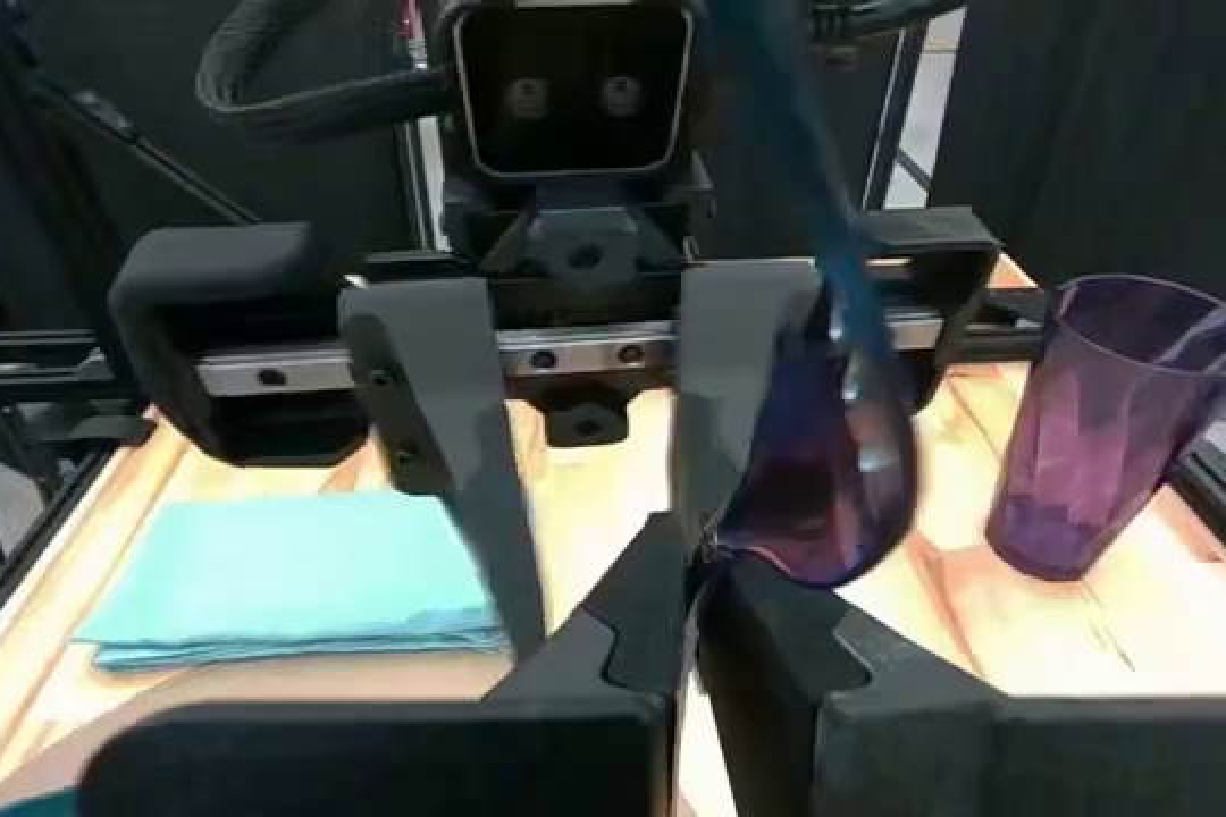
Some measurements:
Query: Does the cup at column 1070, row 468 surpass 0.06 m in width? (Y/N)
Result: Y.
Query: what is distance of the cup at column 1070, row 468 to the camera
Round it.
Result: 38 cm.
